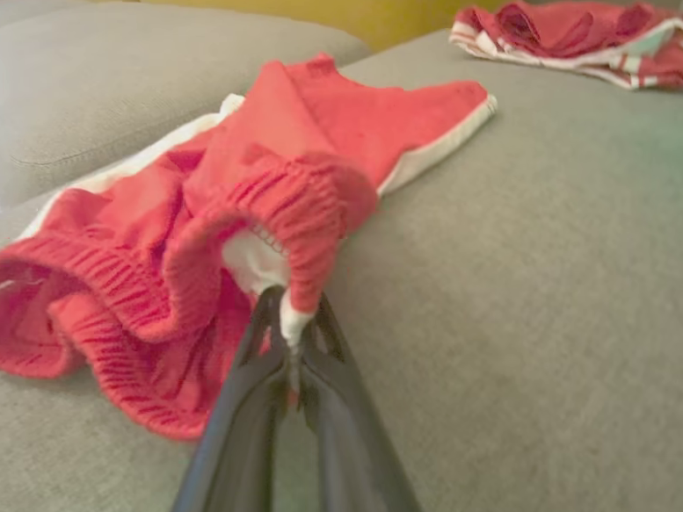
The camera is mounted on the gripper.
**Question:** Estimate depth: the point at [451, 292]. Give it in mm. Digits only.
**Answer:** 174

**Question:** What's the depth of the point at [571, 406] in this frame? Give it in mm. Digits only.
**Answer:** 141

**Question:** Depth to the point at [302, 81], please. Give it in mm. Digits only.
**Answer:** 294

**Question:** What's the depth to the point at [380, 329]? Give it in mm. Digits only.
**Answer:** 161

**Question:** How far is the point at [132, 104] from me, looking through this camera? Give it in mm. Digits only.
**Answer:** 484

